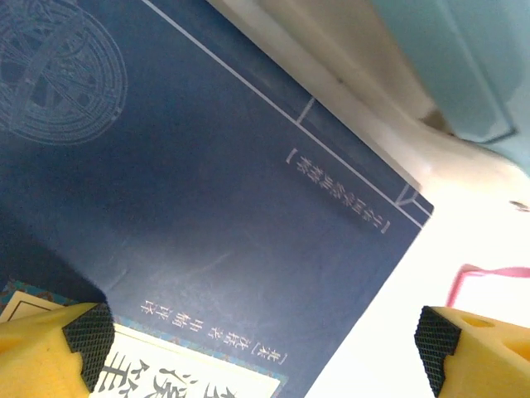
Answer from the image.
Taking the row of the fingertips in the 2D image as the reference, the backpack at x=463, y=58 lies above it.
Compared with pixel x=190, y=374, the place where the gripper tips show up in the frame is higher.
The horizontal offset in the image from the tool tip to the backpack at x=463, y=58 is 4.1 cm to the right.
